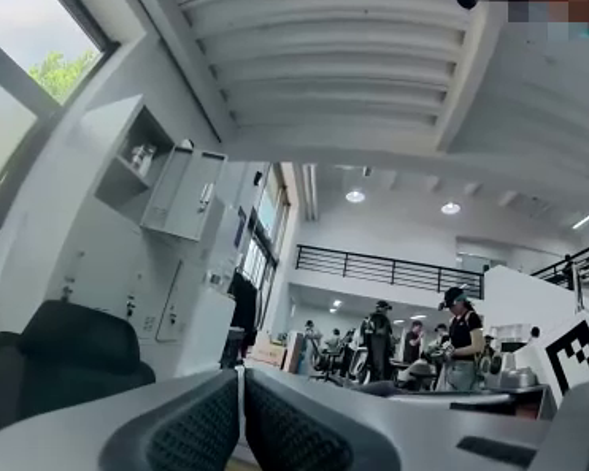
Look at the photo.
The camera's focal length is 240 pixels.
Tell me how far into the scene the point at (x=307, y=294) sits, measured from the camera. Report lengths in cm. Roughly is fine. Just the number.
596

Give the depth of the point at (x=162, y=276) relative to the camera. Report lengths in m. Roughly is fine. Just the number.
1.01

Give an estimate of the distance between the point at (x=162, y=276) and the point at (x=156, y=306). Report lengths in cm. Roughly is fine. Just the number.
15

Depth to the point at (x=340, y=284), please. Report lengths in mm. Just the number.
5855

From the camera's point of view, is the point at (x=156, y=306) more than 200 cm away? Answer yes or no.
No.

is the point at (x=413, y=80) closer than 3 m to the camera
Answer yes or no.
Yes.

